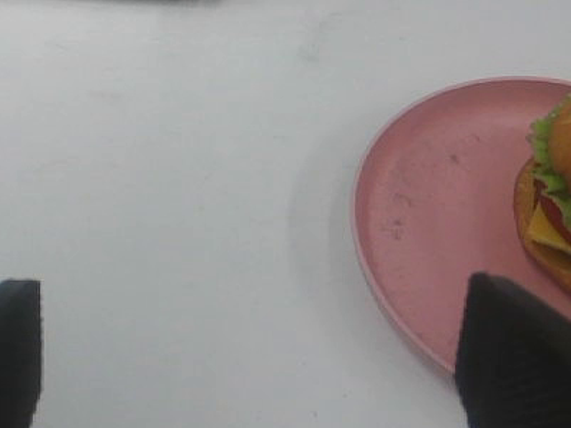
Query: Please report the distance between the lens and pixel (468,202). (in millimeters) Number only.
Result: 416
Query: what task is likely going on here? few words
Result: Possibly handling food on a plate
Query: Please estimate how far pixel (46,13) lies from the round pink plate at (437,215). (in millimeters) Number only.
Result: 328
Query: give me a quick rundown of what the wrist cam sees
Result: A pink plate with a toy-looking burger on it sits at the right of a pale, mostly empty surface, both cut off by the frame edge. Dark gripper fingers show at the lower left and lower right. There's also a dark strip along the top edge that's too cropped to identify.
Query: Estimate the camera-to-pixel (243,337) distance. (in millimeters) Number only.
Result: 380
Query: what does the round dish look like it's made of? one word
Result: Plastic
